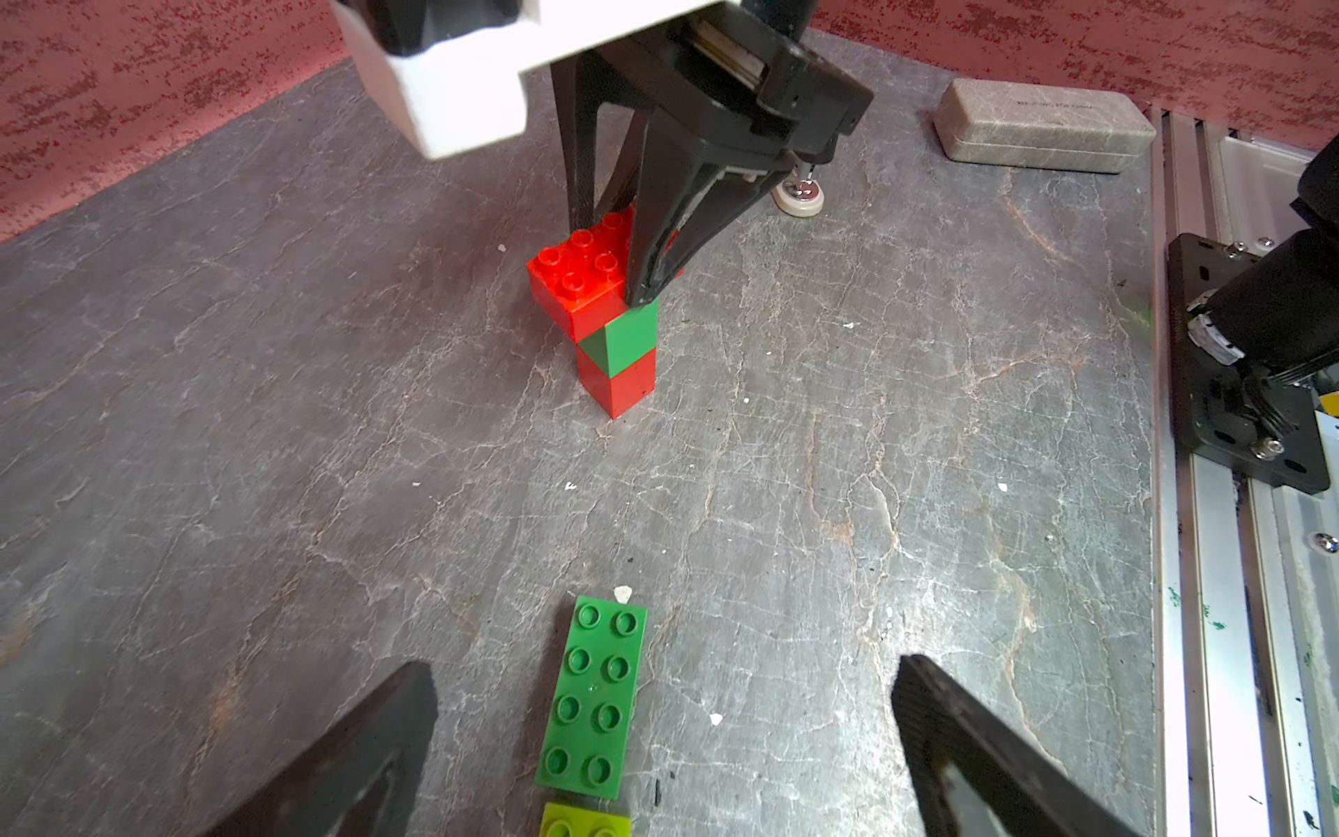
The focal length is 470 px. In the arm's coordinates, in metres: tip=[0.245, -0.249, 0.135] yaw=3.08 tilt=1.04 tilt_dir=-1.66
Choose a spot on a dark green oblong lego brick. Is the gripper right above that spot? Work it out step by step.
Dark green oblong lego brick: pixel (591, 695)
Where the gripper would land: (654, 711)
Gap right in the image ≈ -0.025 m
Gap up in the image ≈ 0.004 m
Image right, in the arm's axes = (cos(yaw), sin(yaw)) = (cos(3.08), sin(3.08)) = (-0.998, 0.062)
Image up, in the arm's axes = (-sin(yaw), cos(yaw)) = (-0.062, -0.998)
Move = gap right * image right + gap up * image up = -0.025 * (-0.998, 0.062) + 0.004 * (-0.062, -0.998) = (0.025, -0.006) m
New position = tip + move = (0.245, -0.249) + (0.025, -0.006) = (0.270, -0.255) m
Length of the move = sqrt(0.025^2 + (-0.006)^2) = 0.026 m
Lined up (within 0.02 m)? 0.026 >= 0.02, so no
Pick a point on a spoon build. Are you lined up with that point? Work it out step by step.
Spoon build: pixel (620, 361)
Where the gripper would land: (654, 711)
Gap right in the image ≈ -0.019 m
Gap up in the image ≈ 0.140 m
Image right, in the arm's axes = (cos(yaw), sin(yaw)) = (cos(3.08), sin(3.08)) = (-0.998, 0.062)
Image up, in the arm's axes = (-sin(yaw), cos(yaw)) = (-0.062, -0.998)
Move = gap right * image right + gap up * image up = -0.019 * (-0.998, 0.062) + 0.140 * (-0.062, -0.998) = (0.010, -0.141) m
New position = tip + move = (0.245, -0.249) + (0.010, -0.141) = (0.255, -0.390) m
Length of the move = sqrt(0.010^2 + (-0.141)^2) = 0.141 m
Lined up (within 0.02 m)? 0.141 >= 0.02, so no
